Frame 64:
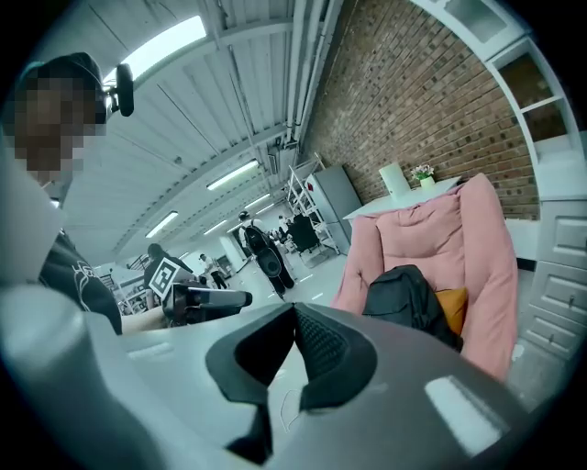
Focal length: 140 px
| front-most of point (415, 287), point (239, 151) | point (415, 287) |
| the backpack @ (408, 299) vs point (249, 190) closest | the backpack @ (408, 299) |
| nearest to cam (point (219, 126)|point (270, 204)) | point (219, 126) |
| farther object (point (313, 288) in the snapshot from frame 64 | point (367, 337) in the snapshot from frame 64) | point (313, 288) in the snapshot from frame 64 |
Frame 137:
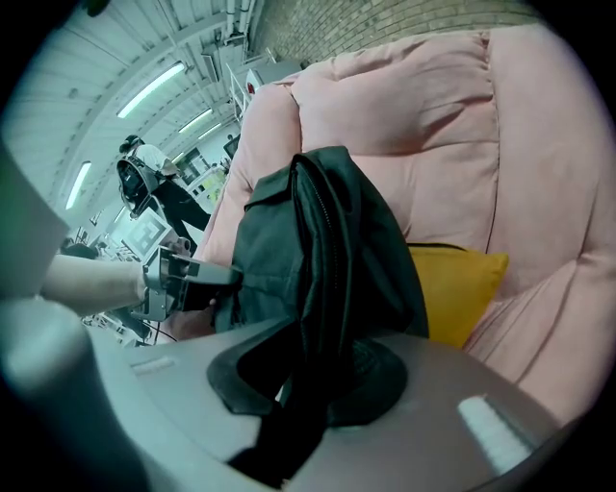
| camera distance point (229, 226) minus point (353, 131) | 0.10 m |
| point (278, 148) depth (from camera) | 0.28 m |
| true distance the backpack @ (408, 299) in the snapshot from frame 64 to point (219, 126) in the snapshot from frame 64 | 2.78 m |
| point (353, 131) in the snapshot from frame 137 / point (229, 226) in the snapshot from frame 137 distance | 0.30 m |
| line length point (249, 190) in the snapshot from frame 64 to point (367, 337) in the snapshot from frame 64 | 4.24 m |
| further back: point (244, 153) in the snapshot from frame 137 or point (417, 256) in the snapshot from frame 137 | point (244, 153) in the snapshot from frame 137 |
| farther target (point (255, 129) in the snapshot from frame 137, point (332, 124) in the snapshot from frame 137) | point (255, 129) in the snapshot from frame 137 |
